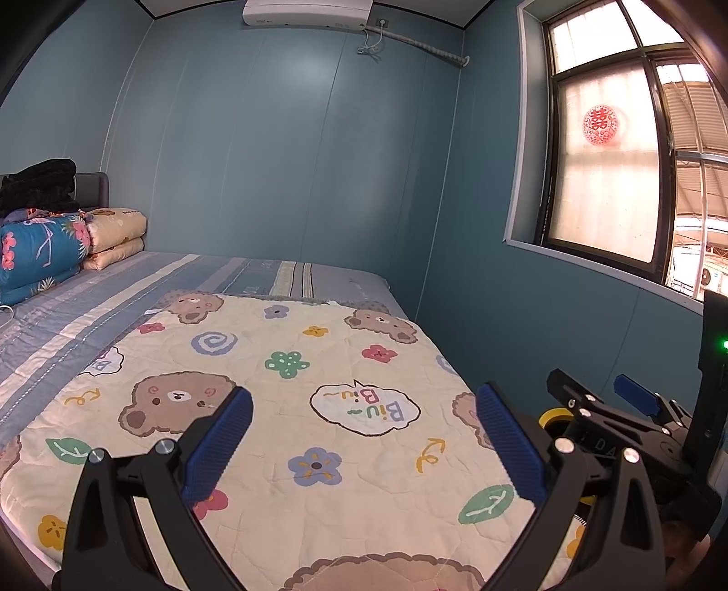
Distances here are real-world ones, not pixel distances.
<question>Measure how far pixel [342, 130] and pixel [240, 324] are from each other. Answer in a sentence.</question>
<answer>The distance of pixel [342, 130] from pixel [240, 324] is about 1.47m.</answer>
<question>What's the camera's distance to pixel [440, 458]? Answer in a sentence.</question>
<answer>Seen from the camera, pixel [440, 458] lies at a depth of 0.38m.</answer>
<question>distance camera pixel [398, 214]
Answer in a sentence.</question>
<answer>Relative to the camera, pixel [398, 214] sits at a depth of 1.77m.</answer>
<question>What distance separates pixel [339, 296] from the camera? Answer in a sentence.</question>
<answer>The depth at pixel [339, 296] is 1.21m.</answer>
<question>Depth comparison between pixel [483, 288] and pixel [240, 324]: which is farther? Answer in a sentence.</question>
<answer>In terms of distance to the camera, between pixel [483, 288] and pixel [240, 324] the larger belongs to pixel [483, 288].</answer>
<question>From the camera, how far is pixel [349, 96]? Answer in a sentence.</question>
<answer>The range from the camera to pixel [349, 96] is 1.45m.</answer>
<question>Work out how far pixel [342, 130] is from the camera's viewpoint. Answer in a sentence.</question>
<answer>Relative to the camera, pixel [342, 130] sits at a depth of 1.53m.</answer>
